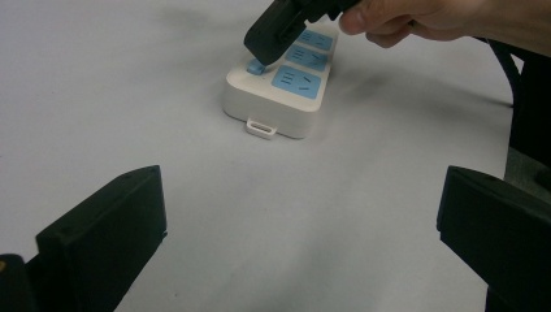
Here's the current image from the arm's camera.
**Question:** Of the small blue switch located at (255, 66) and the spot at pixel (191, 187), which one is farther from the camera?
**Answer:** The small blue switch located at (255, 66).

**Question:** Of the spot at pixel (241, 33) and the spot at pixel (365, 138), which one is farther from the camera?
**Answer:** The spot at pixel (241, 33).

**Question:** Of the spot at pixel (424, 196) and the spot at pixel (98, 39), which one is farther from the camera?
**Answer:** The spot at pixel (98, 39).

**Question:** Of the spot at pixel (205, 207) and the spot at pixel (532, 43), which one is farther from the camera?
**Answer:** The spot at pixel (532, 43).

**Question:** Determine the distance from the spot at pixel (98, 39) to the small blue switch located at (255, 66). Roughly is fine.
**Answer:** 153 millimetres.

